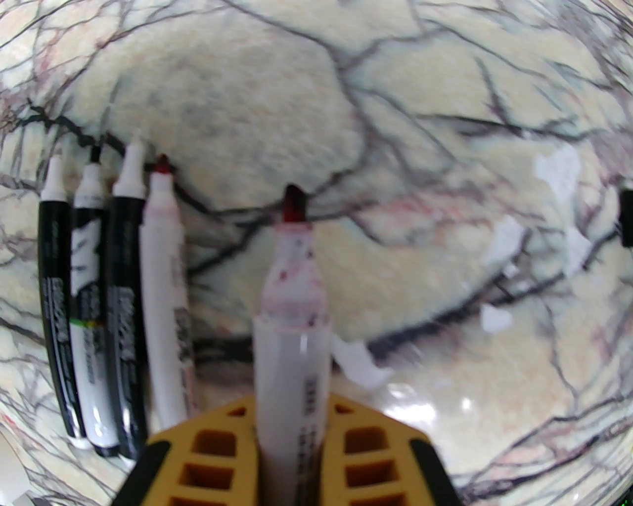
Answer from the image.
To land the fingertips on the white marker at (292, 356), translate the gripper 0.005 metres to the right, 0.040 metres up and 0.021 metres back.
